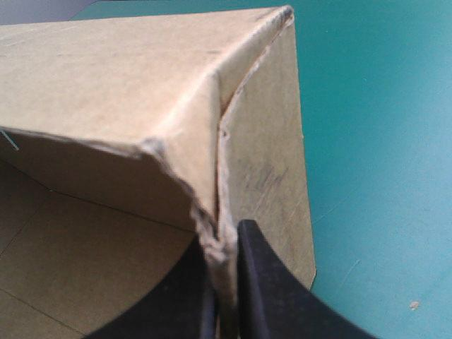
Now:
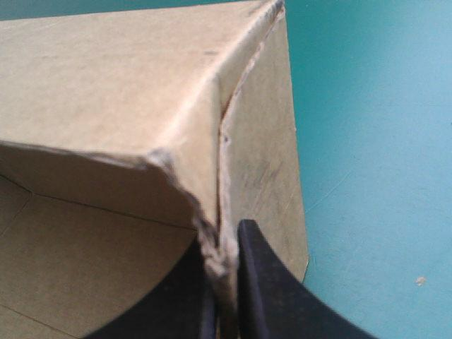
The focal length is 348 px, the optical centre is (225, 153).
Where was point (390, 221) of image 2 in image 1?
[391, 239]
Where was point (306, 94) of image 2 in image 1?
[317, 111]
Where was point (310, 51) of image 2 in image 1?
[324, 71]
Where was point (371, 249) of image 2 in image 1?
[369, 267]
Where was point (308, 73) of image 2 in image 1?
[321, 91]
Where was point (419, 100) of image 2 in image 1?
[431, 117]
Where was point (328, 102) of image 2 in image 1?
[338, 120]
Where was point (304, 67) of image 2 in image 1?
[317, 86]
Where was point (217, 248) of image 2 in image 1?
moved
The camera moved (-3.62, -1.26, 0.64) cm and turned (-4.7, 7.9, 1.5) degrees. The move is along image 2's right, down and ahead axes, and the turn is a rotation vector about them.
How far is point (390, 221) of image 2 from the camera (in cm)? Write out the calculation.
Same point in image 1: (391, 239)
Lens distortion: small
With the camera's turn undone = (391, 239) rotated by (4.7, -7.9, -1.5) degrees = (335, 202)
Parallax in x = 335 − 390 = -55 px
Pixels from centre = 335 − 225 = 110 px
Depth = (focal length × move right − pixels from centre × move ahead) / parallax = (348 × (-3.62) − 110 × 0.64) / (-55) = (-1259.76 − 70.4) / (-55) = -1330.16 / (-55) = 24.2 cm
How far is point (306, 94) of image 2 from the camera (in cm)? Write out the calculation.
Same point in image 1: (317, 111)
Lens distortion: small
With the camera's turn undone = (317, 111) rotated by (4.7, -7.9, -1.5) degrees = (267, 81)
Parallax in x = 267 − 306 = -39 px
Pixels from centre = 267 − 225 = 42 px
Depth = (focal length × move right − pixels from centre × move ahead) / parallax = (348 × (-3.62) − 42 × 0.64) / (-39) = (-1259.76 − 26.88) / (-39) = -1286.64 / (-39) = 33.0 cm
